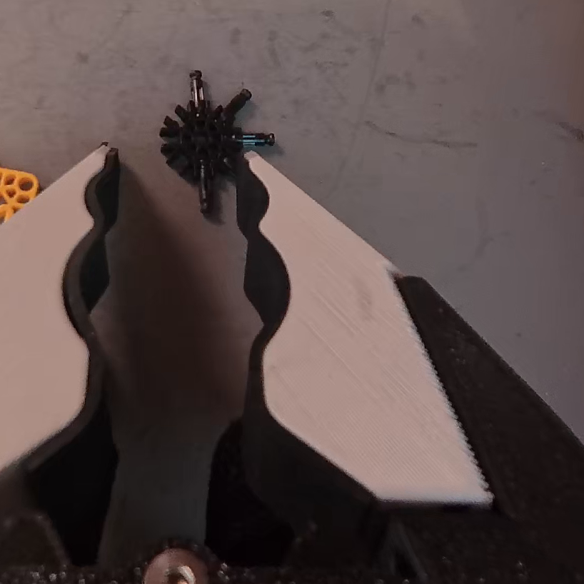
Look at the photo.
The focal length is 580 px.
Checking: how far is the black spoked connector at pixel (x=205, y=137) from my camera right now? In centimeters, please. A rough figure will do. 15 centimeters.
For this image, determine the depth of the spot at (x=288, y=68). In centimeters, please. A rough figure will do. 17 centimeters.
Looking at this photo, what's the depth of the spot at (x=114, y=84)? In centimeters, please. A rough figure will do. 15 centimeters.
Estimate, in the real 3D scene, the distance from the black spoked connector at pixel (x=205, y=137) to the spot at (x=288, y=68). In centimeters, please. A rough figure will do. 4 centimeters.
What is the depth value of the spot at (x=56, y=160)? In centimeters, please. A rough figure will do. 14 centimeters.
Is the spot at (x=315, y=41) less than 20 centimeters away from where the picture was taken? Yes.
